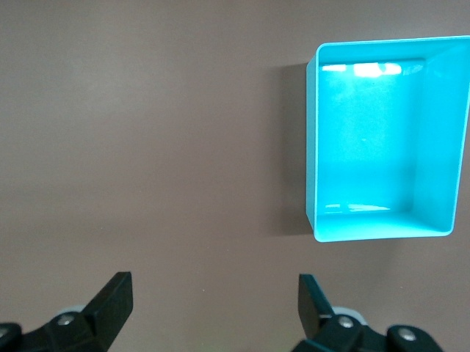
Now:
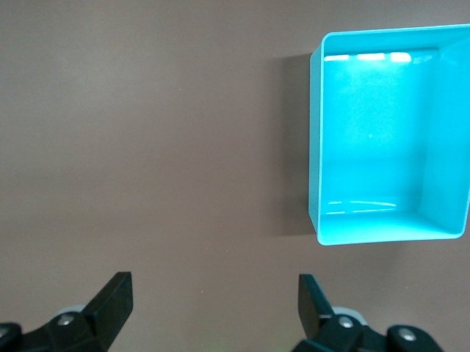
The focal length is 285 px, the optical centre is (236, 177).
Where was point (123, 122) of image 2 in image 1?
[131, 125]
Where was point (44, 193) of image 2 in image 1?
[54, 193]
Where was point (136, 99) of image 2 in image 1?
[144, 104]
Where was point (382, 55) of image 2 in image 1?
[374, 65]
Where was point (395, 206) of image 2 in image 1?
[389, 207]
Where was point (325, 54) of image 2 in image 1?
[320, 63]
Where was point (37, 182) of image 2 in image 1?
[47, 183]
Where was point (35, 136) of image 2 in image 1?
[48, 138]
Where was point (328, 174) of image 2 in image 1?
[324, 176]
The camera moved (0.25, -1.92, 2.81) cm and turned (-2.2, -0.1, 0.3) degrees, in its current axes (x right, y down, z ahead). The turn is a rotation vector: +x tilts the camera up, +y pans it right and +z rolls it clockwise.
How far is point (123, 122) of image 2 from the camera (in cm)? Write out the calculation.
Match in image 1: (131, 125)
Lens distortion: small
Corrected for the turn = (131, 125) rotated by (2.2, 0.1, -0.3) degrees = (130, 114)
Disparity in y = 114 - 122 = -8 px, too small to triangulate
Depth by eye ≈ 51.2 cm
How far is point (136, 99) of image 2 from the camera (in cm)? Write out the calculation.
Match in image 1: (144, 104)
Lens distortion: small
Corrected for the turn = (144, 104) rotated by (2.2, 0.1, -0.3) degrees = (143, 93)
Disparity in x = 143 - 136 = 7 px, too small to triangulate
Depth by eye ≈ 50.2 cm
